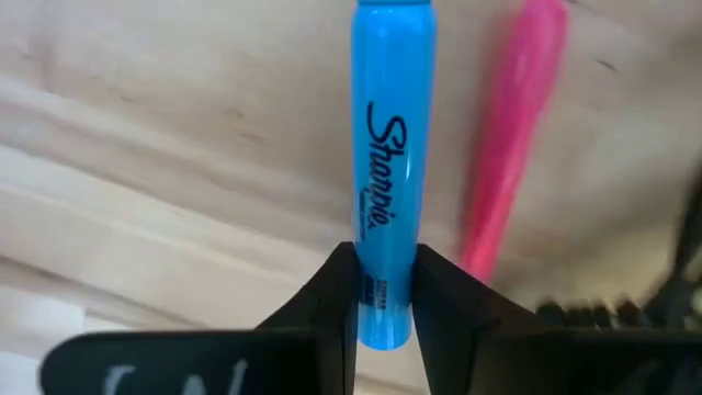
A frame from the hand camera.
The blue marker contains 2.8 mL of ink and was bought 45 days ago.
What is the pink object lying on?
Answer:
a light wooden surface
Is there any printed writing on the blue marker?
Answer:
Yes, the blue marker has dark printed writing on it.
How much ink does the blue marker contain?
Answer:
The blue marker contains 2.8 mL of ink.
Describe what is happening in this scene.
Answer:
A black gripper is holding a bright blue Sharpie marker between its two fingers. Below it is a pale wooden surface with a blurry pink, marker-like object on it. Part of a dark object can be seen at the right edge.
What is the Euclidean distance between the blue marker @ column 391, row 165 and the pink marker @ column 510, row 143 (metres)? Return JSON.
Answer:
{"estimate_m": 0.043}
